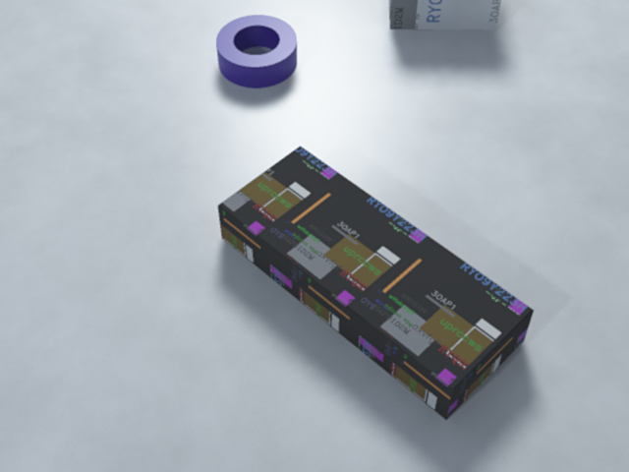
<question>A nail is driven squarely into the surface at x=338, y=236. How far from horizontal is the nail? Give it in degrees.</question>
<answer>90 degrees</answer>
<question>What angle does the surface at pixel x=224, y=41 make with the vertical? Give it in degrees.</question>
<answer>90 degrees</answer>
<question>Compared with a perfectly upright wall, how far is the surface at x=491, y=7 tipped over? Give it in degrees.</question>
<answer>0 degrees</answer>
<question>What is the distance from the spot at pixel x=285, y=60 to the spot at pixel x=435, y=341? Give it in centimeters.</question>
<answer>24 cm</answer>
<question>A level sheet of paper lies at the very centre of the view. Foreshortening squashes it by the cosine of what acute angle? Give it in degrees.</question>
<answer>39 degrees</answer>
